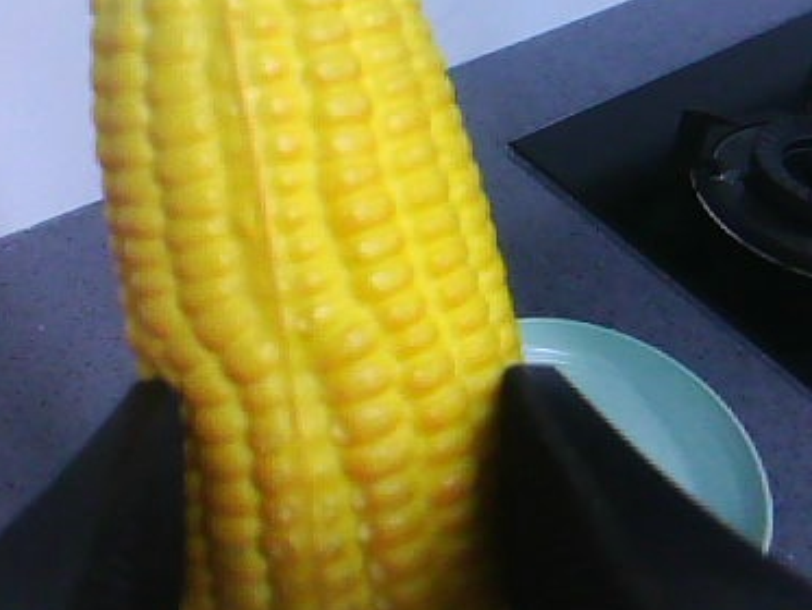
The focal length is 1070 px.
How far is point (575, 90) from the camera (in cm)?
81.4
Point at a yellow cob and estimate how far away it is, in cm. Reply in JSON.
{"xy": [314, 279], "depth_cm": 10.8}
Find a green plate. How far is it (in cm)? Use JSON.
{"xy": [649, 395], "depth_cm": 59.3}
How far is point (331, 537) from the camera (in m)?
0.109
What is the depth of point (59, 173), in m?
0.666
